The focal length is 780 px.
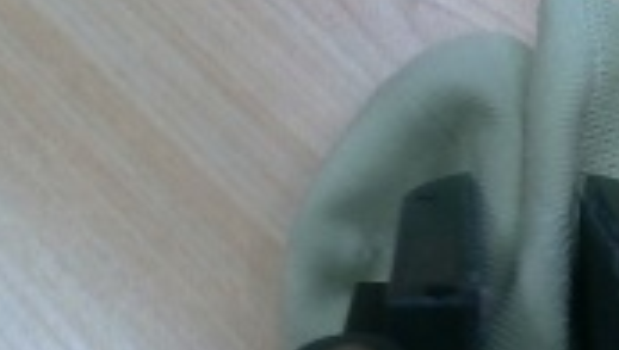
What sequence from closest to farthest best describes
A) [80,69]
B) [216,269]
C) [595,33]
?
[595,33] → [216,269] → [80,69]

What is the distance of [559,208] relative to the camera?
0.08 meters

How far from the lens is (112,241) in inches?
4.94

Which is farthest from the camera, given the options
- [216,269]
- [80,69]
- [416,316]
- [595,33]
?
[80,69]

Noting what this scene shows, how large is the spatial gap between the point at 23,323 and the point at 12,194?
0.070ft

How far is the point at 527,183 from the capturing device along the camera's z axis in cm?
8.5

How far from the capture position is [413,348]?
0.07 metres

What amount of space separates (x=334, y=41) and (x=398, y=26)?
1.2 cm

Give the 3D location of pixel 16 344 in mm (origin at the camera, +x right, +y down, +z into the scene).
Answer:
(-42, 25, 120)

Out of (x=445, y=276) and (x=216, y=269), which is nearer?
(x=445, y=276)

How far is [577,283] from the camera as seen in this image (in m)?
0.08

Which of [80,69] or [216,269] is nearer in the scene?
[216,269]

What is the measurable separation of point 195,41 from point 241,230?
0.04 metres

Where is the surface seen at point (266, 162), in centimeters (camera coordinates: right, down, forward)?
(-0.6, -0.2, 12.7)

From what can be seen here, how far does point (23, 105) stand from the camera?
0.14 meters

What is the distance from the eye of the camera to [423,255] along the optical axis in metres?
0.08

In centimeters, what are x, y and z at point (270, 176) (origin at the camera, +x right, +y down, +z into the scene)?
(-0.6, 0.0, 12.5)

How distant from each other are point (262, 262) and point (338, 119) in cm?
2.7

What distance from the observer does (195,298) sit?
0.391 feet

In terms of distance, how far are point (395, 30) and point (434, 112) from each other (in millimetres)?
47

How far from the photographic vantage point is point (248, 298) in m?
0.12

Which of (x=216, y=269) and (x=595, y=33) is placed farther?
(x=216, y=269)
